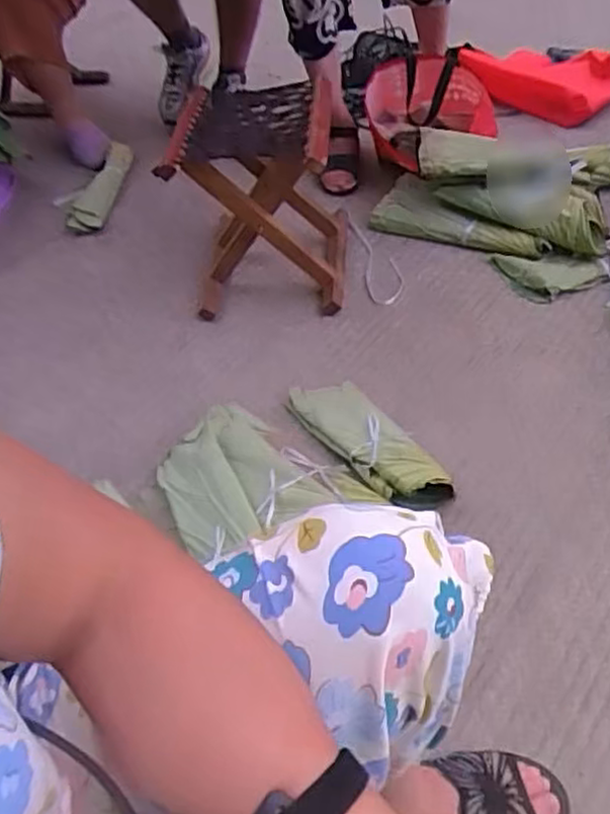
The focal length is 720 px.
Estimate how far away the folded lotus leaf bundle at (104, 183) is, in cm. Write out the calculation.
Edges: (119, 142), (78, 234)
Real size ≈ 24.0 cm
Apparent size = √((119 − 78)² + (234 − 142)²) = 101 px
Distance = focal length × real size ÷ apparent size = 720 × 24.0 ÷ 101 = 171.1 cm
